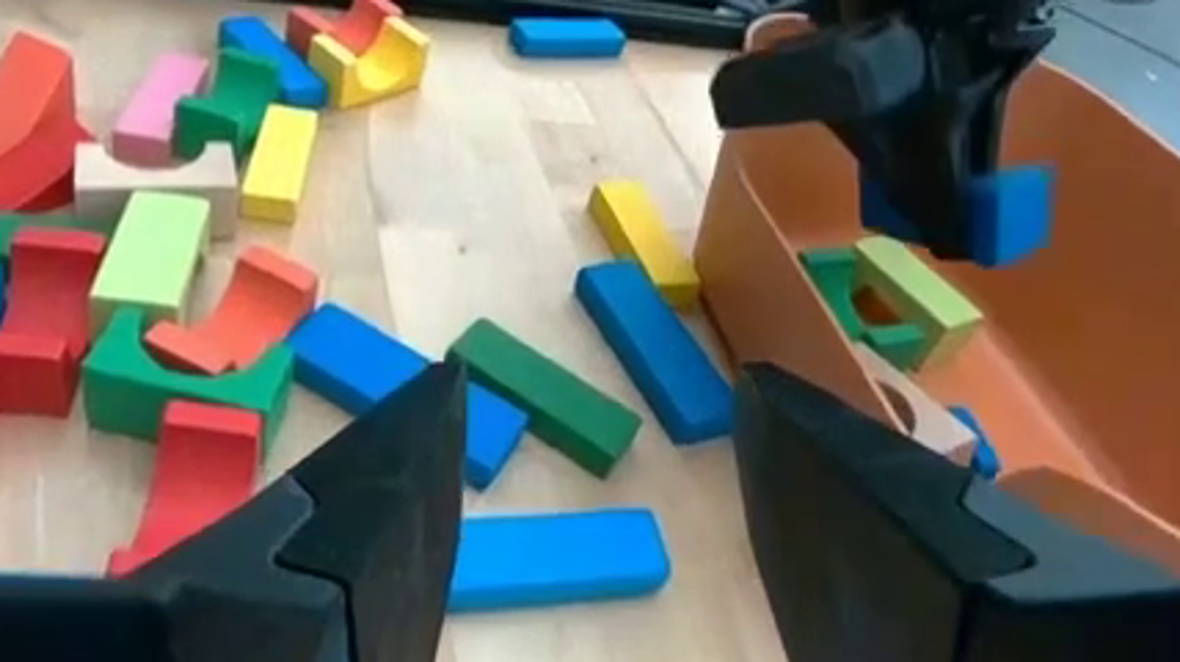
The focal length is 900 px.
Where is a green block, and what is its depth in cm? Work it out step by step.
Location: (580, 420)
Edge pixels: (459, 340), (625, 450)
Span in the image = √((625 − 459)² + (450 − 340)²) = 199 px
Physical span ≈ 7.2 cm
Depth = focal length × physical span / span in the image = 900 × 7.2 / 199 = 32.6 cm
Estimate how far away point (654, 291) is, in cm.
38.4
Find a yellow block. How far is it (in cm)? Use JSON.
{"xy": [624, 211], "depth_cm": 42.6}
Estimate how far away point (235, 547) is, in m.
0.062
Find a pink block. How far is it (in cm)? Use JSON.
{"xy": [175, 81], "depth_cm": 42.4}
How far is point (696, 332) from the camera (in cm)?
39.0
